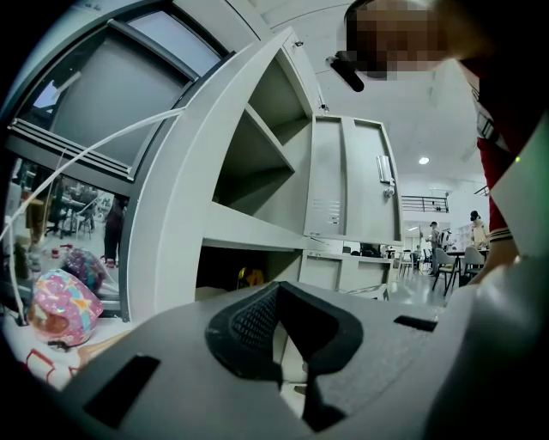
Looking at point (185, 238) and point (246, 167), the one further back is point (246, 167).
Looking at point (365, 135) and point (347, 241), the one further back is point (365, 135).
Looking at point (213, 229) and point (292, 223), the one further back is point (292, 223).
